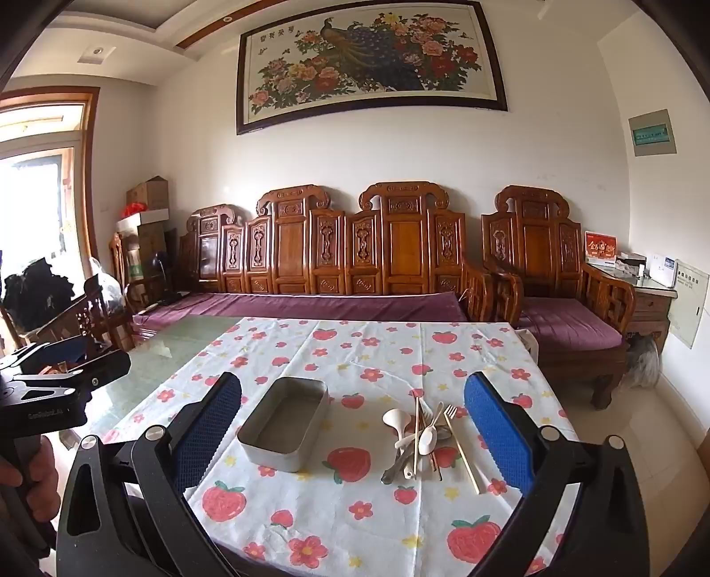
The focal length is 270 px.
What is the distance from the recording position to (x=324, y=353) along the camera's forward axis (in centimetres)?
76.4

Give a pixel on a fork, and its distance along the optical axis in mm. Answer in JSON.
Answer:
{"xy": [451, 413], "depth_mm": 489}

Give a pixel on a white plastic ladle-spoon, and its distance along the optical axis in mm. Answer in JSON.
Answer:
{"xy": [396, 420], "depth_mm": 462}

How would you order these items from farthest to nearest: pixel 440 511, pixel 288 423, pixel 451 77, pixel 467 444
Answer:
pixel 451 77 > pixel 288 423 > pixel 467 444 > pixel 440 511

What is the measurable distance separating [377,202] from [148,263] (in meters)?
1.733

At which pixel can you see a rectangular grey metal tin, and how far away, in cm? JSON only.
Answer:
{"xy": [284, 422], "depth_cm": 50.2}

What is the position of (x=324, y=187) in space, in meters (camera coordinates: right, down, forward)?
(-0.179, -0.693, 1.587)

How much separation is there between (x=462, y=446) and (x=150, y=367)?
35.12 inches

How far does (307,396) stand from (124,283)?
1867 mm

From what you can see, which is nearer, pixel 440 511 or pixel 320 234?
pixel 440 511

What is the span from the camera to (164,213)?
175.5cm

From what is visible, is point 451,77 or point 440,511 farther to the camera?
point 451,77

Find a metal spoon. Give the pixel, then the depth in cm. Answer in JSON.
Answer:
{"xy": [428, 440], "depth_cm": 40.9}

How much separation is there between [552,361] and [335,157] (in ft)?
5.162

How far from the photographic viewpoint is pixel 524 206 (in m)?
1.295

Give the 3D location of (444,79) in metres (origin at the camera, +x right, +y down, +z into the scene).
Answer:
(0.543, -1.319, 1.172)

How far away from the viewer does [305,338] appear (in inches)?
33.80

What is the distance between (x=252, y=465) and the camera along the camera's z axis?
39.4cm

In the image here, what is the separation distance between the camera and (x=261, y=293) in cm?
171.9

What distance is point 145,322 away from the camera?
54.68 inches

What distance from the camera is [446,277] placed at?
57.52 inches
